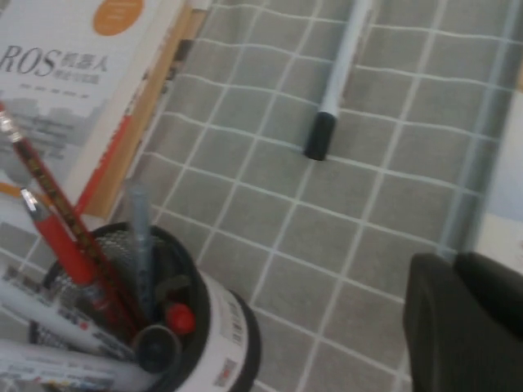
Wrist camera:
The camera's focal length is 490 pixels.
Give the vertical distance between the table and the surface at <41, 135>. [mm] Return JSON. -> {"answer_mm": 42}
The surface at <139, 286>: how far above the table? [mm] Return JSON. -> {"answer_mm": 75}
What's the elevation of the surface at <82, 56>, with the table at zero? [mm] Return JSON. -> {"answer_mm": 42}
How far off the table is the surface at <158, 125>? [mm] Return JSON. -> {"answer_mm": 0}
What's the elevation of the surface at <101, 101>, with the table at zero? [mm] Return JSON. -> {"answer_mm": 42}
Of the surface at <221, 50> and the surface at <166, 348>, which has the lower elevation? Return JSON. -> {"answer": "surface at <221, 50>"}
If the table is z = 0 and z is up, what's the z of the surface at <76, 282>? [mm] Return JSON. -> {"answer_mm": 94}
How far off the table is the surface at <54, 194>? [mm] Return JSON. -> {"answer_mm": 127}
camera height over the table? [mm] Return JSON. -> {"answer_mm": 292}
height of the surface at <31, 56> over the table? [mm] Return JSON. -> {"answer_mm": 42}
